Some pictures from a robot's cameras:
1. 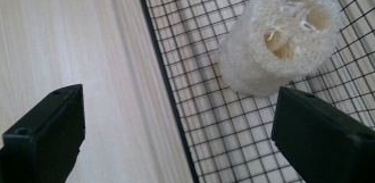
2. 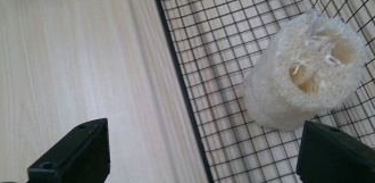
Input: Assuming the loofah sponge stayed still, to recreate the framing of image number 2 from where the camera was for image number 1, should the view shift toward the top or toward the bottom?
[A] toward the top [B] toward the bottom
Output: A
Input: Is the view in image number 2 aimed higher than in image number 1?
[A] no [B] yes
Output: B
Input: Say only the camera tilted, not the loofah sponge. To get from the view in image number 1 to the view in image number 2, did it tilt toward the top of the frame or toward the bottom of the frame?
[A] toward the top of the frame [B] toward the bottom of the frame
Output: A
